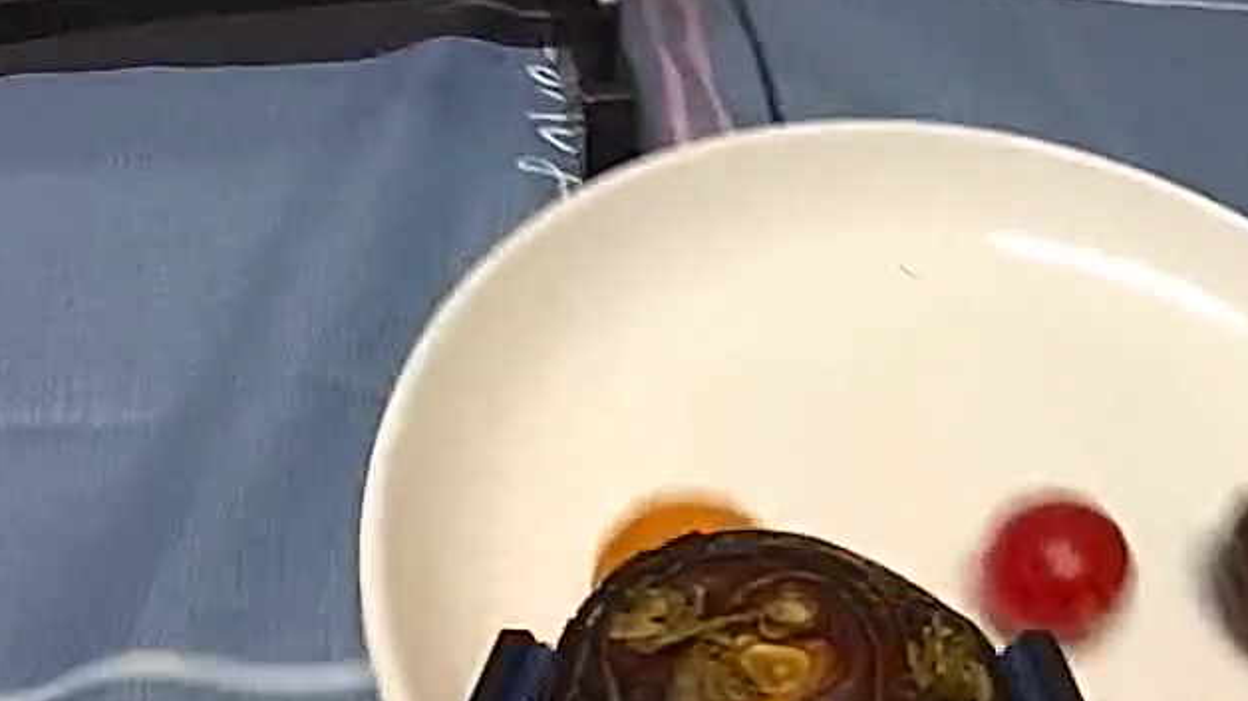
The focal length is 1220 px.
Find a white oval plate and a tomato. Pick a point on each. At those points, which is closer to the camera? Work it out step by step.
White oval plate: pixel (861, 334), depth ≈ 29.5 cm
Tomato: pixel (1060, 566), depth ≈ 22.5 cm
Depths: 22.5 < 29.5
Closer to the camera: tomato
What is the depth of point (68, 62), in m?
0.348
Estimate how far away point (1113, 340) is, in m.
0.303
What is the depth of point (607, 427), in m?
0.260
